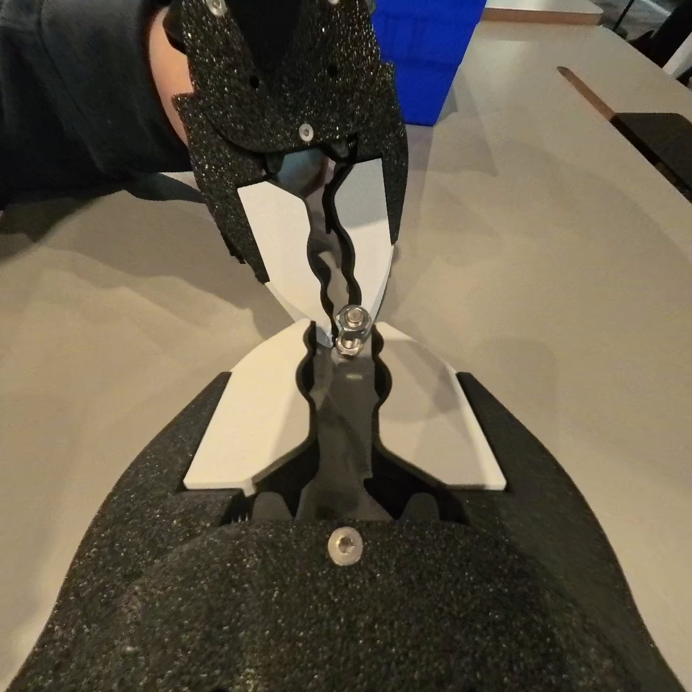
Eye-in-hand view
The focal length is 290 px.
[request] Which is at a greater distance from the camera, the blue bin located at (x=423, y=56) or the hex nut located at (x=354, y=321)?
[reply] the blue bin
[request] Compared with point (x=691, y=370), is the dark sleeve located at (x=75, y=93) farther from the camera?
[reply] no
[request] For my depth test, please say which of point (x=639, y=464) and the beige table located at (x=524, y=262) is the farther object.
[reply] the beige table located at (x=524, y=262)
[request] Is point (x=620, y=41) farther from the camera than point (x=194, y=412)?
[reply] yes
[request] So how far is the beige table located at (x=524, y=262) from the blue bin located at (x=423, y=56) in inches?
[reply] 7.9 inches
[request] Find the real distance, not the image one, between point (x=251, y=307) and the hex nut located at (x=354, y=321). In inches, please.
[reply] 3.1 inches
